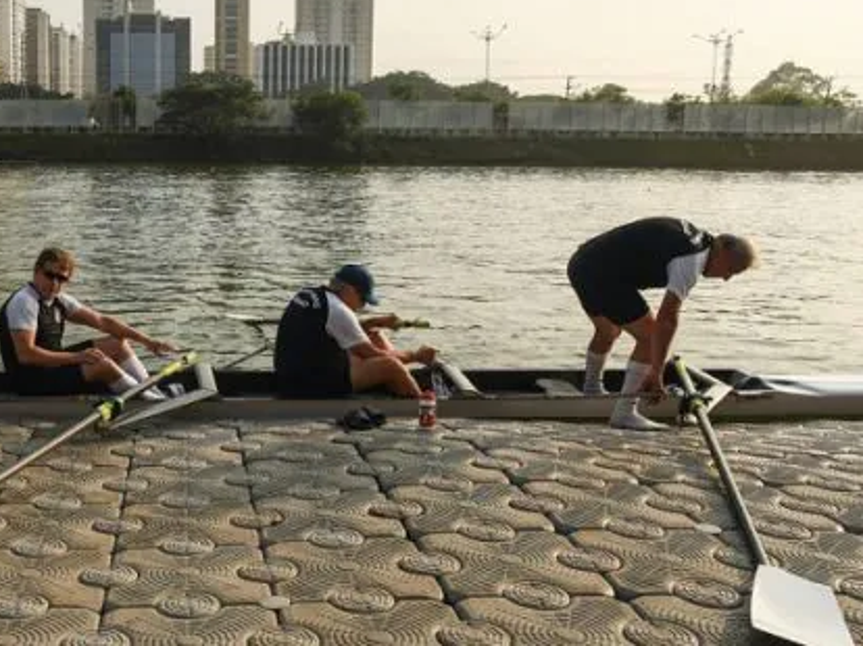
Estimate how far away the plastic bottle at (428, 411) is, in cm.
789.1
